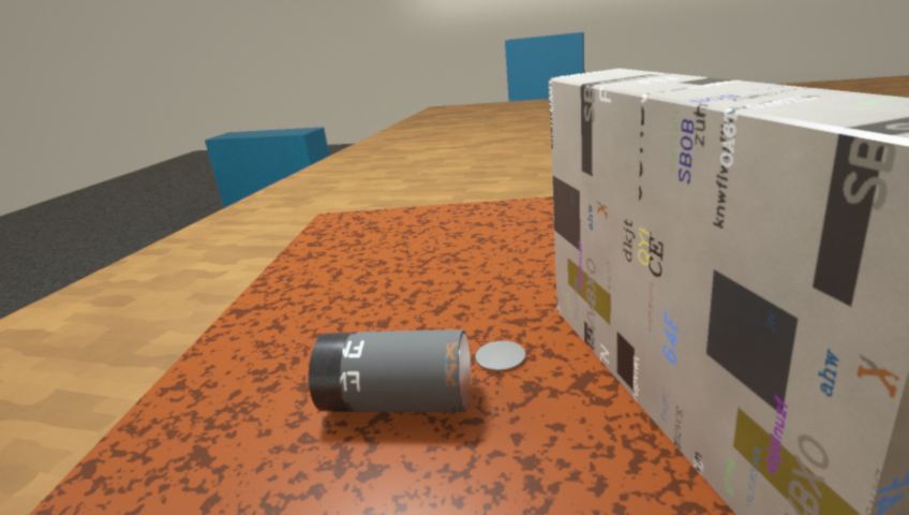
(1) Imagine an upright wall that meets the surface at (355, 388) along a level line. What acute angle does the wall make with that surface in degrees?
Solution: 11
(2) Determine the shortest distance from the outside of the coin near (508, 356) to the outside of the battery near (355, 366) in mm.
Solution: 12
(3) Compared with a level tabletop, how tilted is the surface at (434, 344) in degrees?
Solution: 17
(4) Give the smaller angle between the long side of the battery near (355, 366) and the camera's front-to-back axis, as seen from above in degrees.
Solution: 80
